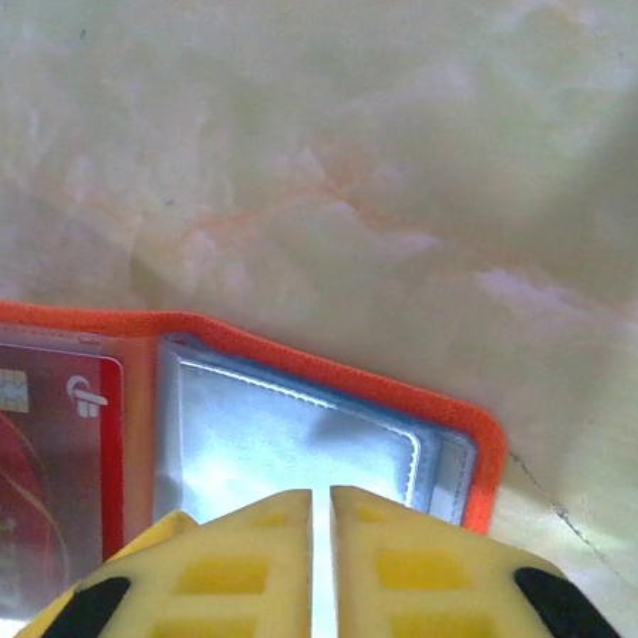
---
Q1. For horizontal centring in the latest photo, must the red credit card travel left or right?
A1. Right.

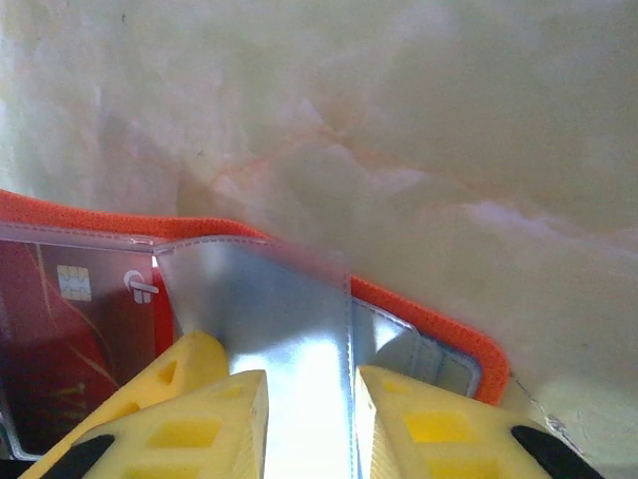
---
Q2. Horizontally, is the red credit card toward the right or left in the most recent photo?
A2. Left.

